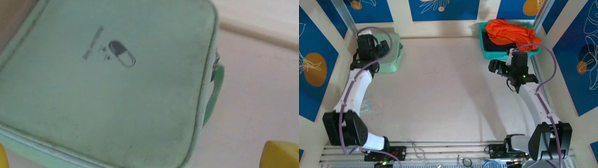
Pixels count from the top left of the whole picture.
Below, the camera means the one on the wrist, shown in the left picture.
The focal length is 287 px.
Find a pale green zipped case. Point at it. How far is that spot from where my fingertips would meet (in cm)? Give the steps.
Where the fingertips would meet: pixel (133, 156), depth ≈ 9.4 cm
Pale green zipped case: pixel (107, 73), depth ≈ 31.1 cm
Ahead = object depth − fingertip depth = 31.1 − 9.4 = 21.7 cm
Right of the fingertips ≈ -2.4 cm
Down from the fingertips ≈ -1.0 cm
Straight-line distance = √(ahead² + right² + down²) = √(21.7² + (-2.4)² + (-1.0)²) = 21.9 cm
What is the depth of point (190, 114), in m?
0.29
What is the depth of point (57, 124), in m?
0.27
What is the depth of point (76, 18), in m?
0.35
